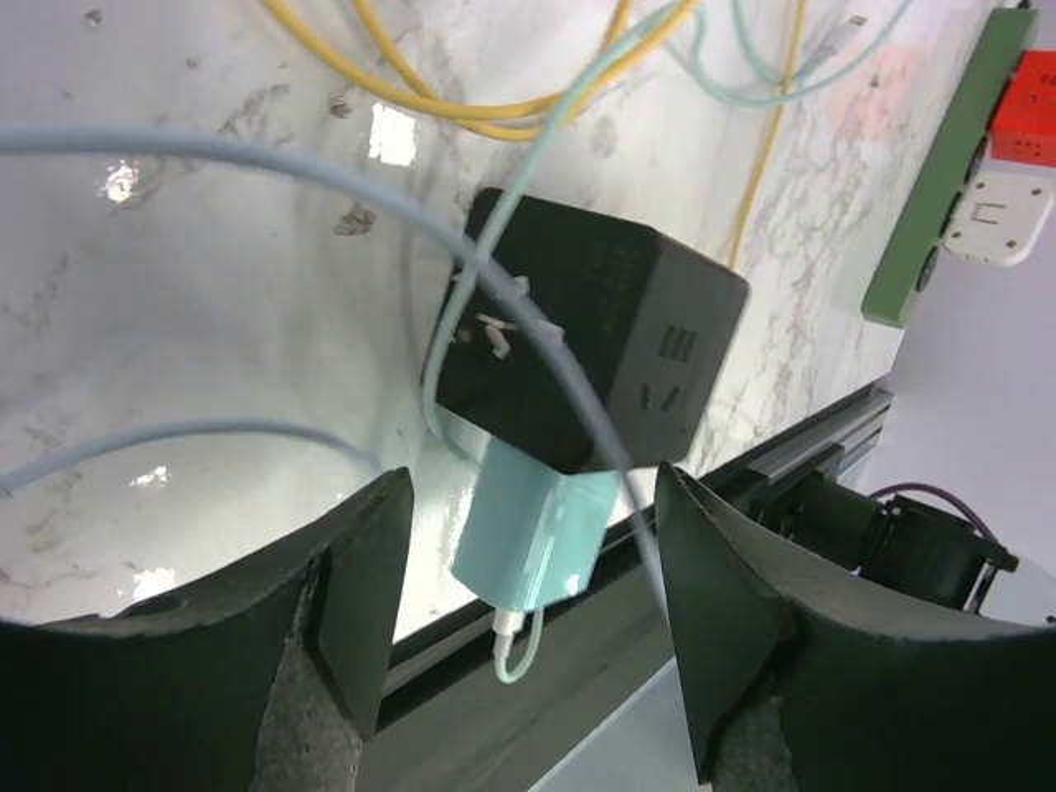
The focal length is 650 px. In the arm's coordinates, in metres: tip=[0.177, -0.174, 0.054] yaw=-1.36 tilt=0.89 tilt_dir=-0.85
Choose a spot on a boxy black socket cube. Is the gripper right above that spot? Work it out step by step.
Boxy black socket cube: pixel (578, 353)
Where the gripper would land: (397, 408)
Gap right in the picture ~ 0.019 m
Gap up in the picture ~ 0.025 m
Picture right, in the arm's axes = (cos(yaw), sin(yaw)) = (cos(-1.36), sin(-1.36)) = (0.209, -0.978)
Picture up, in the arm's axes = (-sin(yaw), cos(yaw)) = (0.978, 0.209)
Move = gap right * picture right + gap up * picture up = 0.019 * (0.209, -0.978) + 0.025 * (0.978, 0.209) = (0.028, -0.013) m
Target = tip + move = (0.177, -0.174) + (0.028, -0.013) = (0.205, -0.187) m
Distance to move = sqrt(0.028**2 + (-0.013)**2) = 0.031 m
Lined up (within 0.02 m)? 0.031 >= 0.02, so no
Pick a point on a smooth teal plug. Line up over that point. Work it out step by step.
Smooth teal plug: pixel (528, 535)
Where the gripper would land: (397, 408)
Gap right in the picture ~ 0.007 m
Gap up in the picture ~ -0.024 m
Picture right, in the arm's axes = (cos(yaw), sin(yaw)) = (cos(-1.36), sin(-1.36)) = (0.209, -0.978)
Picture up, in the arm's axes = (-sin(yaw), cos(yaw)) = (0.978, 0.209)
Move = gap right * picture right + gap up * picture up = 0.007 * (0.209, -0.978) + (-0.024) * (0.978, 0.209) = (-0.022, -0.012) m
Target = tip + move = (0.177, -0.174) + (-0.022, -0.012) = (0.155, -0.186) m
Distance to move = sqrt((-0.022)**2 + (-0.012)**2) = 0.025 m
Lined up before the move (within 0.02 m)? 0.025 >= 0.02, so no
